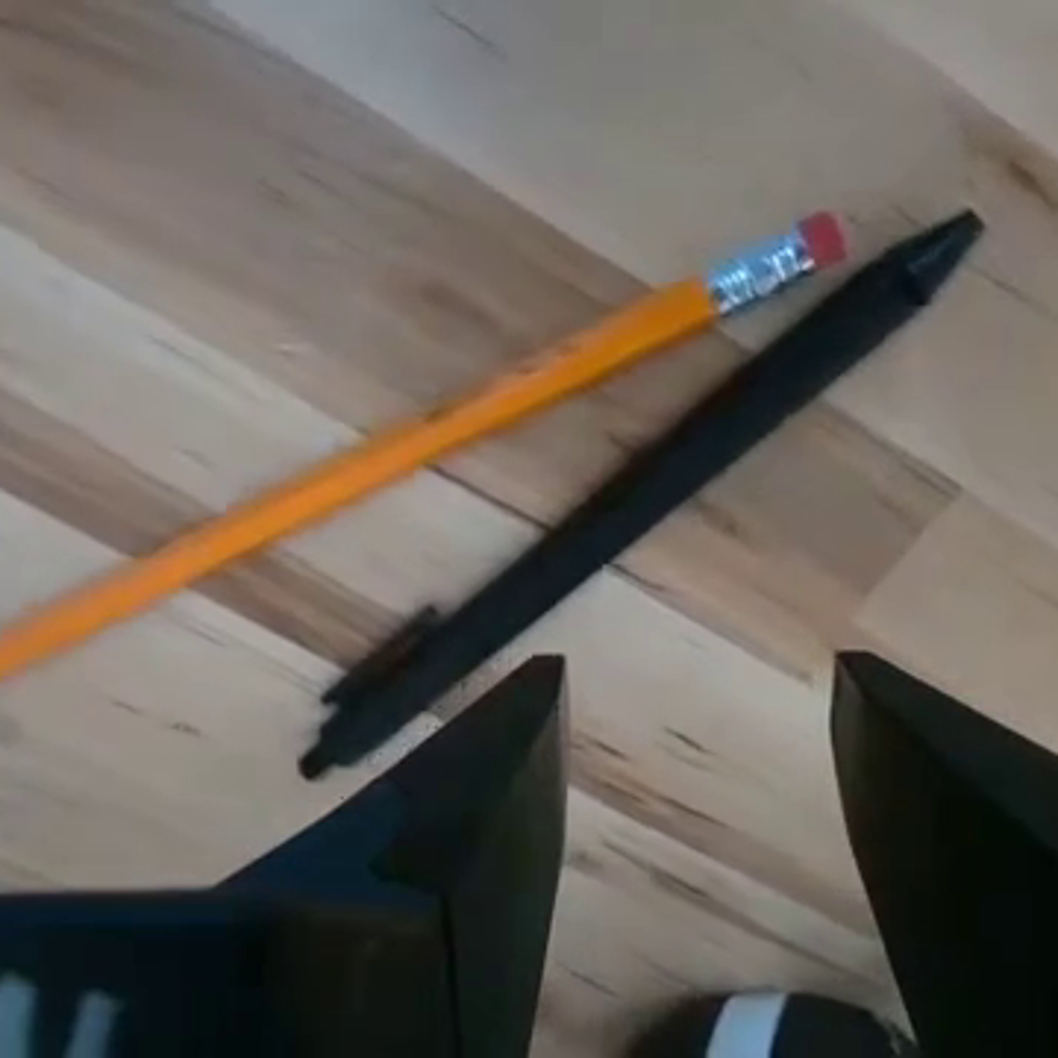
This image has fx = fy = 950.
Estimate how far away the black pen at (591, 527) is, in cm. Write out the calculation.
Actual span: about 14.6 cm
Endpoints: (304, 755), (979, 220)
Span in the image = sqrt((979 - 304)^2 + (755 - 220)^2) = 861 px
Distance from the camera = focal length * actual span / span in the image = 950 * 14.6 / 861 = 16.1 cm
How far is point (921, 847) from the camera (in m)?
0.082
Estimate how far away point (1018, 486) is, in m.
0.142
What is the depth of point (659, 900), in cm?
19.2
